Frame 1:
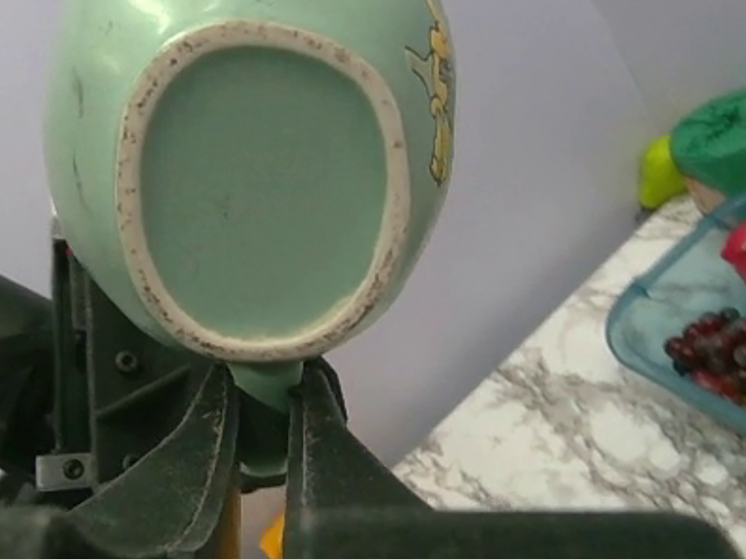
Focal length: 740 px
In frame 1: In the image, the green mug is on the left.
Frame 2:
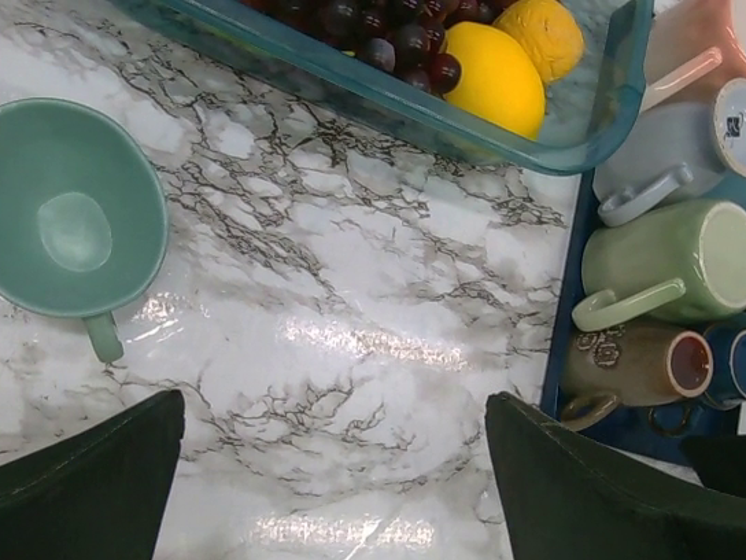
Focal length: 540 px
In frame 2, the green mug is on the right.
